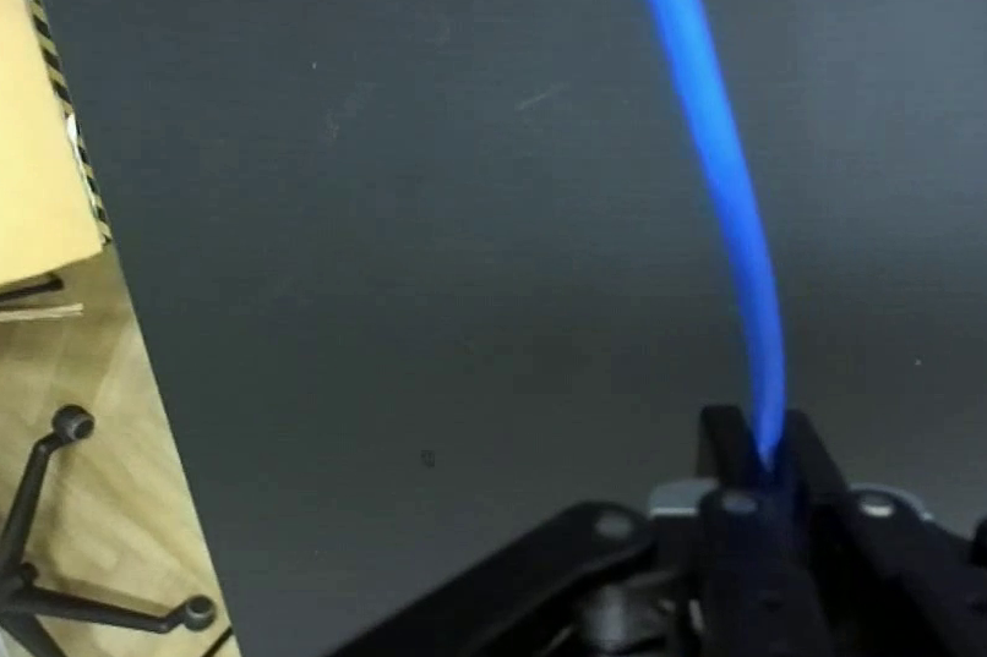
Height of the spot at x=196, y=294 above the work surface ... 0.00 m
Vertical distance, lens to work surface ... 0.25 m
